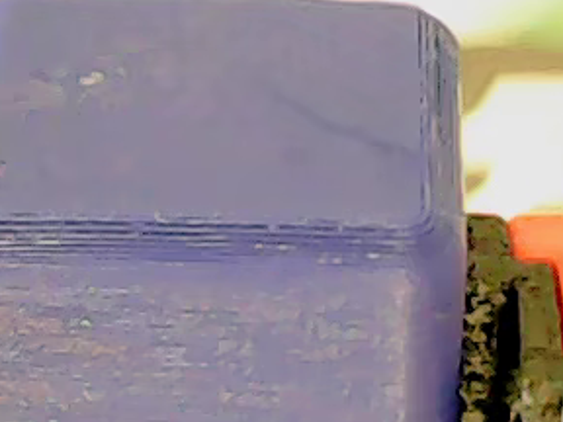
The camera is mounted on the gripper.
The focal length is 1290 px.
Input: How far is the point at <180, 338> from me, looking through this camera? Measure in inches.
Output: Approximately 3.6 in.
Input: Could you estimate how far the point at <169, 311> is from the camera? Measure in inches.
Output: It's about 3.5 in away.
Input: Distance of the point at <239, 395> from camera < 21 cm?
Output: Yes.
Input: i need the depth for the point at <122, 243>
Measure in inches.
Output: It's 3.5 in away.
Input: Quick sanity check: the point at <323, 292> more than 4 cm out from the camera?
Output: Yes.
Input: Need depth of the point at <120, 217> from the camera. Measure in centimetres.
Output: Looks like 9.1 cm.
